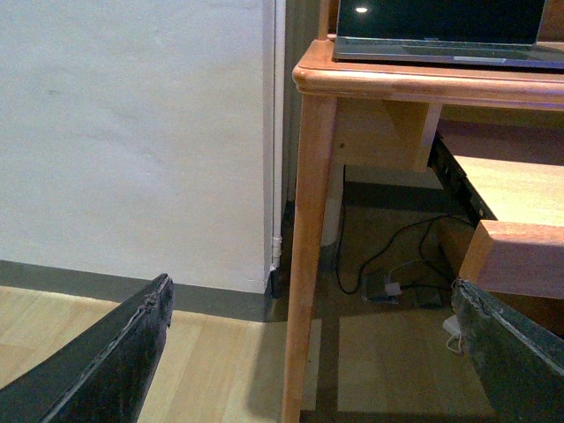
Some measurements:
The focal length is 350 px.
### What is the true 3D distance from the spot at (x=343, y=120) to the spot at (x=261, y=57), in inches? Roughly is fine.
13 in.

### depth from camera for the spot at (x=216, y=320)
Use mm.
1019 mm.

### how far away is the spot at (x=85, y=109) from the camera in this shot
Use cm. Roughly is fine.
76 cm.

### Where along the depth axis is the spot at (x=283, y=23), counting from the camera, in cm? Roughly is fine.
70 cm.

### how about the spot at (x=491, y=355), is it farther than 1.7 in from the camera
Yes.

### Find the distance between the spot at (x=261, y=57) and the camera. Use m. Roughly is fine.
0.66 m.

